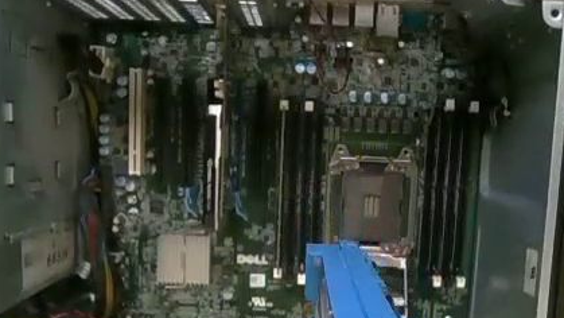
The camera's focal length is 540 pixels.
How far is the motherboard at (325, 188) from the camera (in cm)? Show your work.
Physical size: about 31.1 cm
Opposite edges: (111, 187), (475, 190)
Apparent size = sqrt((475 - 111)^2 + (190 - 187)^2) = 364 px
Depth = focal length * physical size / apparent size = 540 * 31.1 / 364 = 46.1 cm
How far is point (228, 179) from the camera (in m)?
0.41
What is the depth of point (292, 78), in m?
0.45
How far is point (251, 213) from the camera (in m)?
0.46
